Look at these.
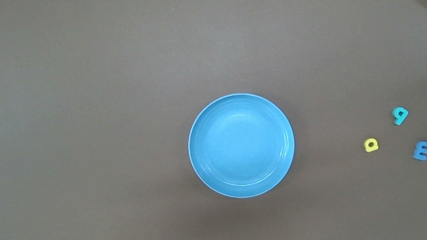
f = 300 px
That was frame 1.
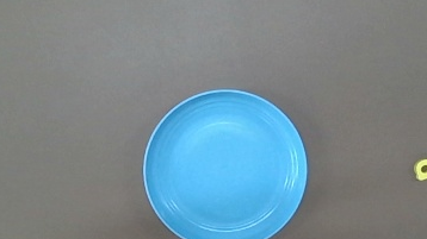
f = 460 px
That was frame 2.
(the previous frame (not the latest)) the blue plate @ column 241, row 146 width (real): 19.8 cm.
